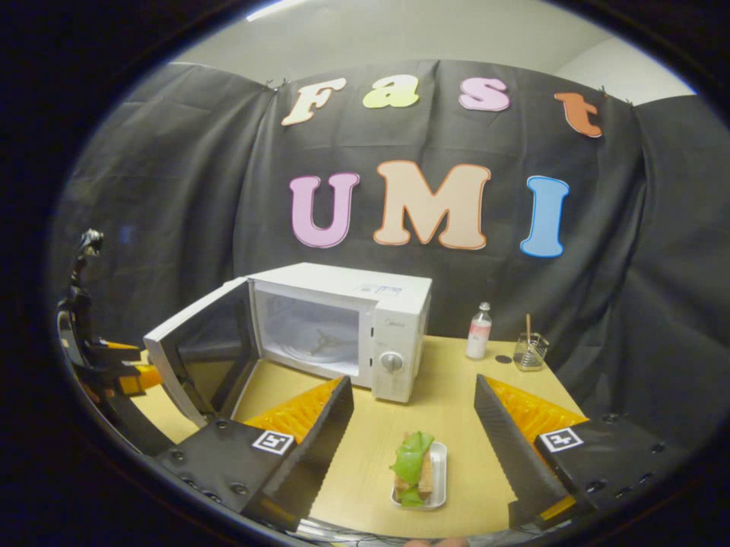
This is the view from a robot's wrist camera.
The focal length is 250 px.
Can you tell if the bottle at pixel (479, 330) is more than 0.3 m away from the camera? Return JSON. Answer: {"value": true}
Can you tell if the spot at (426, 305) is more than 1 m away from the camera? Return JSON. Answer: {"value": false}
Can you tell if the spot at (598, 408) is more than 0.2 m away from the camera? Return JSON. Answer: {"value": true}
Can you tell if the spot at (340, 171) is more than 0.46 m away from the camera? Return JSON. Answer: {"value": true}
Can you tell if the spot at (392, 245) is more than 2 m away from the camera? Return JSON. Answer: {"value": false}
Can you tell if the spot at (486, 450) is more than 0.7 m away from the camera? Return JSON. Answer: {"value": false}
